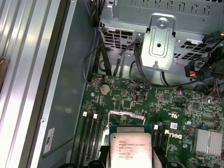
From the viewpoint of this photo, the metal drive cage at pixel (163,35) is 8.7 in away.
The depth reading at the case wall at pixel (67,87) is 8.3 in.
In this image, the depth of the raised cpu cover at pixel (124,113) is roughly 11.4 in.
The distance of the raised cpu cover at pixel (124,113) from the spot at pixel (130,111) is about 0.5 in.
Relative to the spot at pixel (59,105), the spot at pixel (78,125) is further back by 3.7 in.
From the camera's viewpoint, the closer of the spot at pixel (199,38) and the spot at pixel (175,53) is the spot at pixel (199,38).
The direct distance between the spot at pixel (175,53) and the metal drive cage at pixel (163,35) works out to 3.1 in.
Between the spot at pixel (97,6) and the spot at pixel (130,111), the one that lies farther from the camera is the spot at pixel (130,111).
